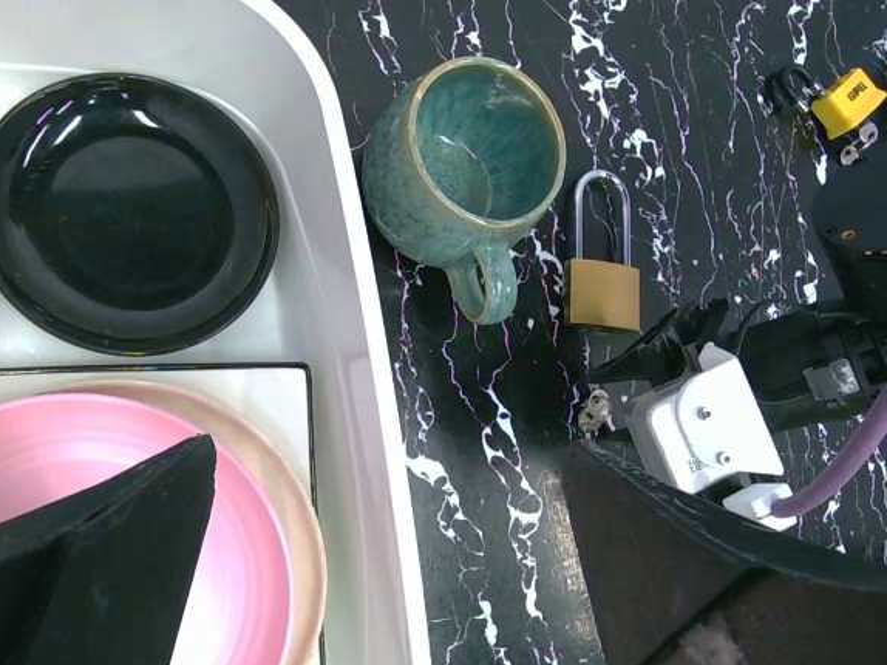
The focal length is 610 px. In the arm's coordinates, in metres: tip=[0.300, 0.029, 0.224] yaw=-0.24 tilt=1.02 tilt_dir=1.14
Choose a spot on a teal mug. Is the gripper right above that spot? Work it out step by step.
Teal mug: pixel (462, 169)
Where the gripper would land: (285, 452)
Offset right in the image ≈ 0.109 m
Offset up in the image ≈ 0.183 m
Image right, in the arm's axes = (cos(yaw), sin(yaw)) = (cos(-0.24), sin(-0.24)) = (0.971, -0.238)
Image up, in the arm's axes = (-sin(yaw), cos(yaw)) = (0.238, 0.971)
Move = offset right * image right + offset up * image up = 0.109 * (0.971, -0.238) + 0.183 * (0.238, 0.971) = (0.149, 0.152) m
New position = tip + move = (0.300, 0.029) + (0.149, 0.152) = (0.449, 0.181) m
Distance to move = sqrt(0.149^2 + 0.152^2) = 0.213 m
Lined up (within 0.02 m)? 0.213 >= 0.02, so no
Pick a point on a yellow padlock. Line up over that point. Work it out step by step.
Yellow padlock: pixel (600, 286)
Where the gripper would land: (285, 452)
Offset right in the image ≈ 0.211 m
Offset up in the image ≈ 0.114 m
Image right, in the arm's axes = (cos(yaw), sin(yaw)) = (cos(-0.24), sin(-0.24)) = (0.971, -0.238)
Image up, in the arm's axes = (-sin(yaw), cos(yaw)) = (0.238, 0.971)
Move = offset right * image right + offset up * image up = 0.211 * (0.971, -0.238) + 0.114 * (0.238, 0.971) = (0.232, 0.060) m
New position = tip + move = (0.300, 0.029) + (0.232, 0.060) = (0.532, 0.089) m
Distance to move = sqrt(0.232^2 + 0.060^2) = 0.240 m
Lined up before moving (within 0.02 m)? 0.240 >= 0.02, so no
